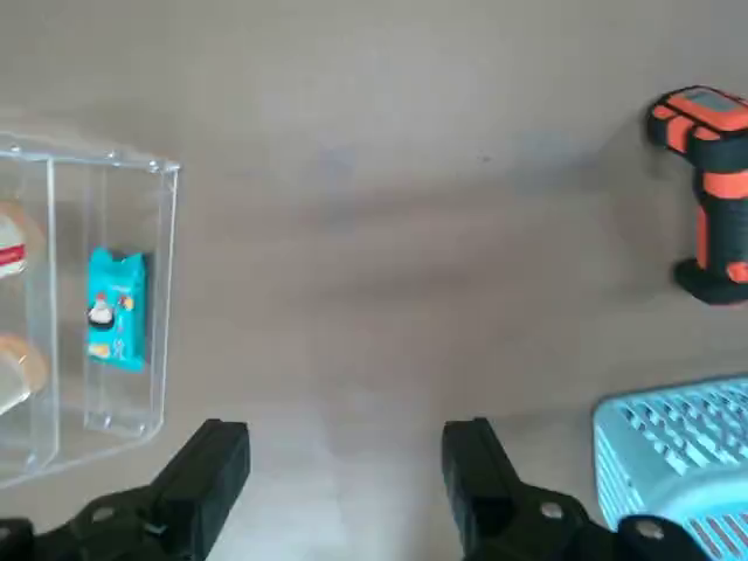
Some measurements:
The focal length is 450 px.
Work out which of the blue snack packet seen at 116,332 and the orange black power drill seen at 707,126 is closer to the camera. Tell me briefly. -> The orange black power drill, it seems.
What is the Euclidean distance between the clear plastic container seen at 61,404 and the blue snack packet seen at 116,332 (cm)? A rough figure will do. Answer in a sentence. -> That's roughly 16cm.
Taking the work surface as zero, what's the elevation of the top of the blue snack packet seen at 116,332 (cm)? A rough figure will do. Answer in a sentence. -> It reaches 4cm.
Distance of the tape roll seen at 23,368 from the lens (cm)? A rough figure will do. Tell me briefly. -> Roughly 41cm from the viewpoint.
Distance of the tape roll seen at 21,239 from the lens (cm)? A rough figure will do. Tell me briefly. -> About 37cm.
